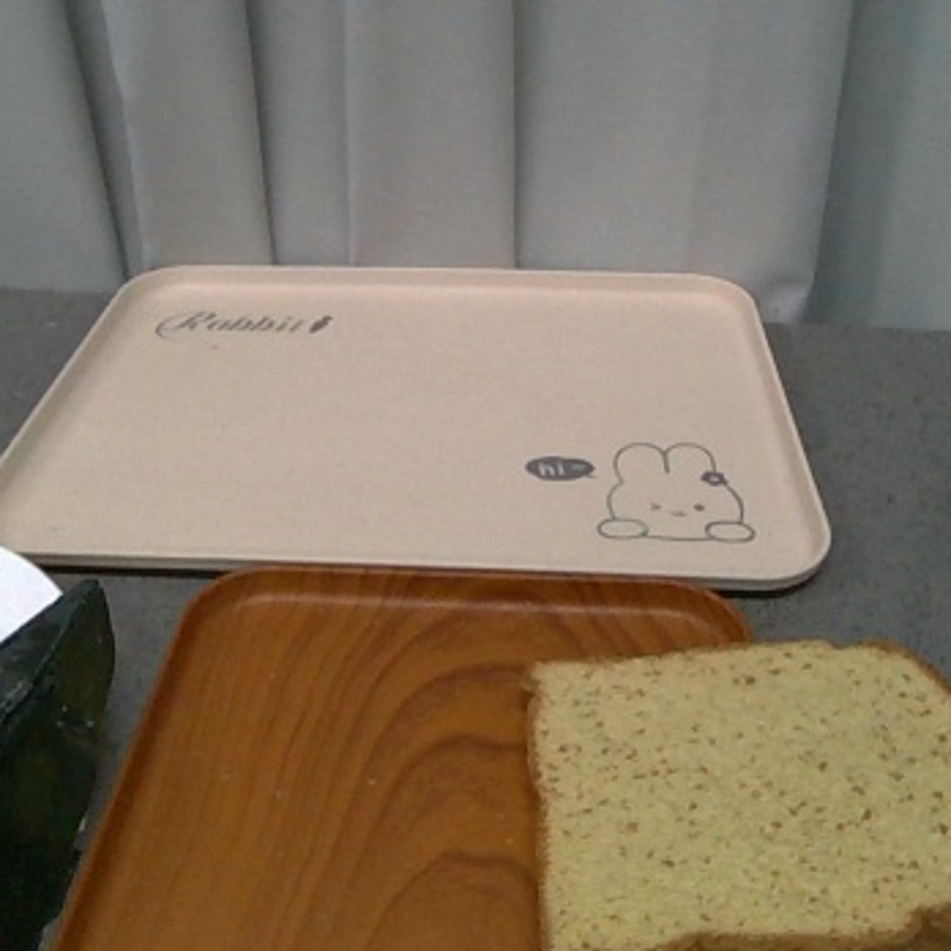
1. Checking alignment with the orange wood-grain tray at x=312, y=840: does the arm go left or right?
Left.
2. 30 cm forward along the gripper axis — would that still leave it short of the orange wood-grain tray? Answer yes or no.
No.
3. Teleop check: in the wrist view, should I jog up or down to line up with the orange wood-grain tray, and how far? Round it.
Down: 24 cm.
